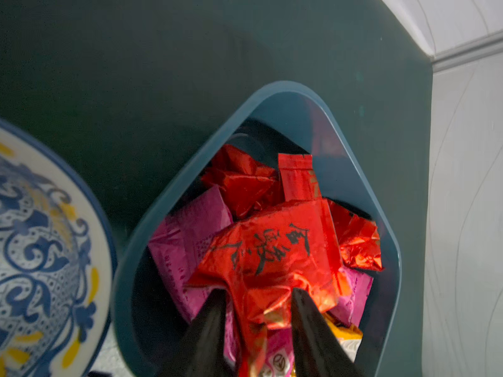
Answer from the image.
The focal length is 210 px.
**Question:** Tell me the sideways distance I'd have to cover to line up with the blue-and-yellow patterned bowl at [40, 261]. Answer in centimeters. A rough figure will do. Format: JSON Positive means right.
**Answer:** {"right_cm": -10}

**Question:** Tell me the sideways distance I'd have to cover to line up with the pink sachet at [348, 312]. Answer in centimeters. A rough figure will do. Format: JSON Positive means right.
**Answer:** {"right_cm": 8}

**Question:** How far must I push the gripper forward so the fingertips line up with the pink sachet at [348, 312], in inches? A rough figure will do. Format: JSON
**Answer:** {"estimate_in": 2}

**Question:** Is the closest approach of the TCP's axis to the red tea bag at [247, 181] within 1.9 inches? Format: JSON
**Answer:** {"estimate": true}

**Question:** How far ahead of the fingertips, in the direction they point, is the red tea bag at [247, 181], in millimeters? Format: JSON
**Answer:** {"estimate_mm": 51}

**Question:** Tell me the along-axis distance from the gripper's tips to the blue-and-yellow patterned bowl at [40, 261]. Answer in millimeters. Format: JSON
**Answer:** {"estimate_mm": 5}

